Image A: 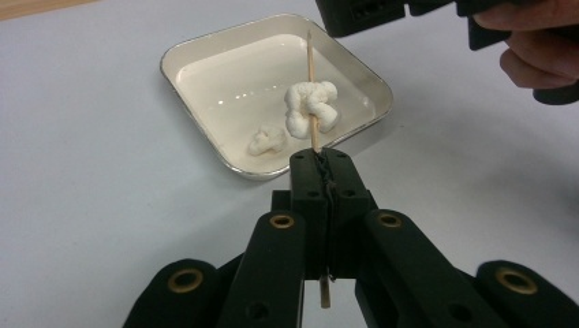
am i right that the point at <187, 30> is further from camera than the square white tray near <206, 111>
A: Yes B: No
A: Yes
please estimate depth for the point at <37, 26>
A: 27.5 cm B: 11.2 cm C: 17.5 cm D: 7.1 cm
A: 27.5 cm
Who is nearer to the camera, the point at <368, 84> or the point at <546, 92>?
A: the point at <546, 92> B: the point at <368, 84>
A: the point at <546, 92>
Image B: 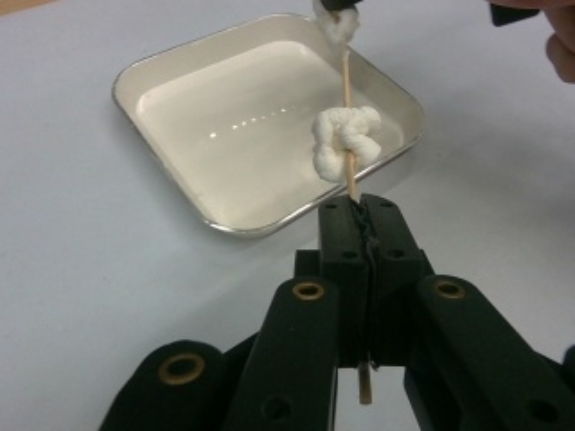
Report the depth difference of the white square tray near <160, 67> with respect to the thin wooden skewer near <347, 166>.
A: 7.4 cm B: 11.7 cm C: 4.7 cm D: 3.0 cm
B: 11.7 cm
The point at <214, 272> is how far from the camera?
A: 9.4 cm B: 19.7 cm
B: 19.7 cm
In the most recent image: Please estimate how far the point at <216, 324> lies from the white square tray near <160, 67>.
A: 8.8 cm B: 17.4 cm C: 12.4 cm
B: 17.4 cm
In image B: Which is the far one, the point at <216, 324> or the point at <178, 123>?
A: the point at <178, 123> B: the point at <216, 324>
A: the point at <178, 123>
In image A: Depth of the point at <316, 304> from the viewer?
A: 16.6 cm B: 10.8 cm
A: 16.6 cm
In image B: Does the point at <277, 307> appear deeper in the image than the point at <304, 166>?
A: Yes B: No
B: No
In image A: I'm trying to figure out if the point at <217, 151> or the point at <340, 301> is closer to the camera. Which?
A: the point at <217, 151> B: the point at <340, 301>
B: the point at <340, 301>
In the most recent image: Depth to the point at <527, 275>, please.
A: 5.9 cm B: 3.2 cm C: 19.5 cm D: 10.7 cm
C: 19.5 cm
